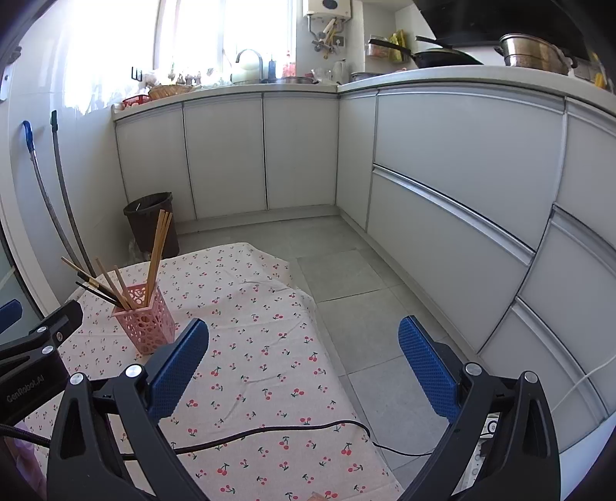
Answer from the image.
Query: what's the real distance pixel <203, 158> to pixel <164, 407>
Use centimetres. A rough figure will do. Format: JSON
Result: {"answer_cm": 122}
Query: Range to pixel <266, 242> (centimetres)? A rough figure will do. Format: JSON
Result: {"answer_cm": 118}
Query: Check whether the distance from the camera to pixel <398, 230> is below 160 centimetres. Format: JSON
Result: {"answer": true}
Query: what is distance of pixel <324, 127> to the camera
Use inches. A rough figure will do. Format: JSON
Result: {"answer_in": 44}
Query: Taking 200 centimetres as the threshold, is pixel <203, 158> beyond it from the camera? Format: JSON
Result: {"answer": false}
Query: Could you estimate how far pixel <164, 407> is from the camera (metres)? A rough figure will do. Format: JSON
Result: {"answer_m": 0.06}
